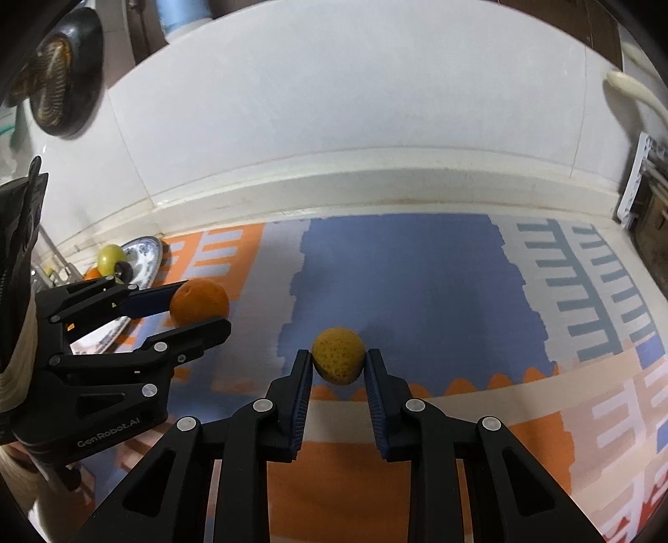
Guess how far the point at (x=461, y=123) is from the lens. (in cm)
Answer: 20 centimeters.
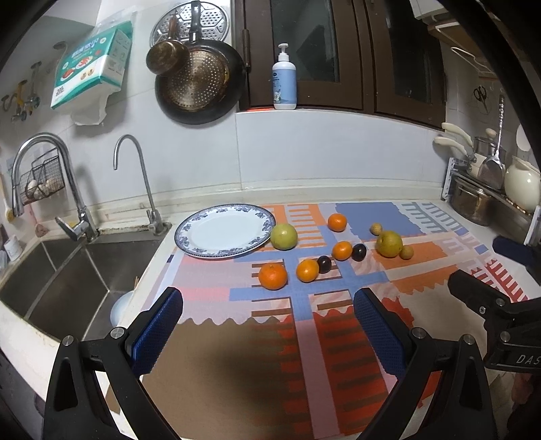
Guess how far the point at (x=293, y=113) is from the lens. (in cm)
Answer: 45 centimeters.
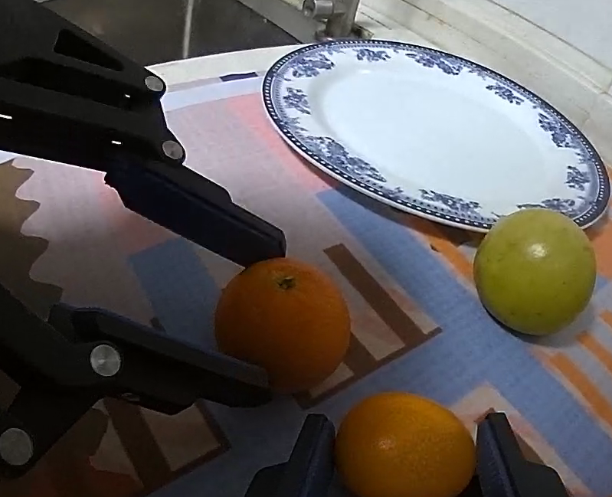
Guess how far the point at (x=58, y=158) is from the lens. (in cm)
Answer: 12 centimeters.
